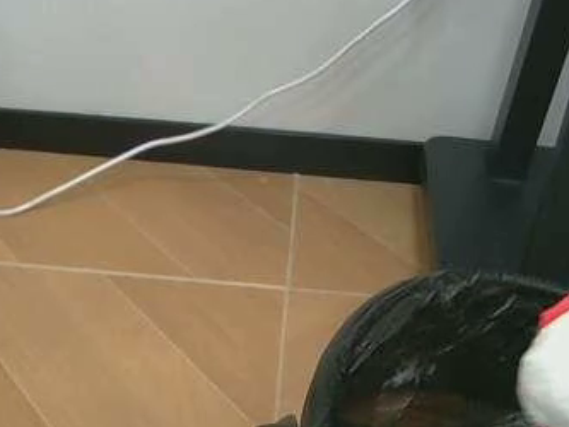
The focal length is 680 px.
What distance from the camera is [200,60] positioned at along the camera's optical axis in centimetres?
85.5

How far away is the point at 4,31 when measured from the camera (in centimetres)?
84.8

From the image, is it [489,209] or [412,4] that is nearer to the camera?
[489,209]

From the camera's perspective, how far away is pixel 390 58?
2.746ft

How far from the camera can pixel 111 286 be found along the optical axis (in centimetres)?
72.5

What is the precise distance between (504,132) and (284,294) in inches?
11.69

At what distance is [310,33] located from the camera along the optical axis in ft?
2.71

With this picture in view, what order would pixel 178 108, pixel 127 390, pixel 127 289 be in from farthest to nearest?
pixel 178 108 > pixel 127 289 > pixel 127 390

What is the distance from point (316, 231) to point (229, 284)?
14.5cm

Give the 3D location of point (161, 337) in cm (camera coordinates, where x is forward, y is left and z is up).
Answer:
(66.8, 12.3, -12.5)

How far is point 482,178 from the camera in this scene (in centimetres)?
77.9

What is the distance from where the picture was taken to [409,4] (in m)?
0.80

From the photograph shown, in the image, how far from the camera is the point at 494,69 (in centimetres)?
83.4

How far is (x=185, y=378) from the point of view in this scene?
62.8 centimetres

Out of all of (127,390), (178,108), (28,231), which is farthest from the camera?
(178,108)

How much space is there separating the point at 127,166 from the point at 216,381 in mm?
396

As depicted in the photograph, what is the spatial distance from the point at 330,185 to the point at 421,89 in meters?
0.17

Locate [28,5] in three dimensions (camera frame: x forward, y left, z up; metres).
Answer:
(0.828, 0.306, 0.246)

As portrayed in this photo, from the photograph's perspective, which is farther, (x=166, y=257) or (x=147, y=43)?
(x=147, y=43)

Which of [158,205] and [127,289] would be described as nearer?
[127,289]

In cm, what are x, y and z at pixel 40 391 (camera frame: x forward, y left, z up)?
(60.3, 22.4, -16.4)

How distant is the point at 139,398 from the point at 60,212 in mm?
313

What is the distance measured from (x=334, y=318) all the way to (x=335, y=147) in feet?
0.92
